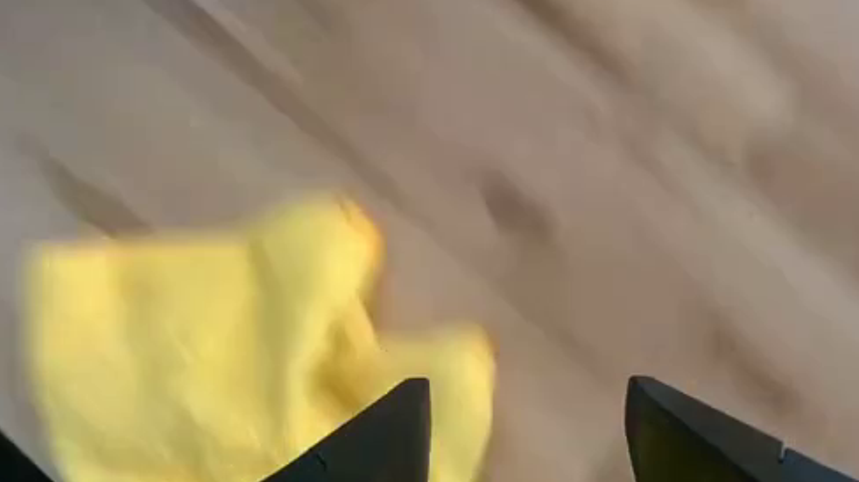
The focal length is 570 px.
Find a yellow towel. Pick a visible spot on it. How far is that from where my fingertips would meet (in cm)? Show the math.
Where the fingertips would meet: pixel (537, 401), depth ≈ 10.9 cm
Yellow towel: pixel (212, 356), depth ≈ 22.1 cm
Forward = object depth - fingertip depth = 22.1 - 10.9 = 11.2 cm
Right of the fingertips ≈ -11.6 cm
Down from the fingertips ≈ 0.2 cm
Total distance = sqrt(forward^2 + right^2 + down^2) = sqrt(11.2^2 + (-11.6)^2 + 0.2^2) = 16.1 cm
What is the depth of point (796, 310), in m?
0.235
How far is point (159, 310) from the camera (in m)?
0.232
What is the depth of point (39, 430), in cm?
28.7
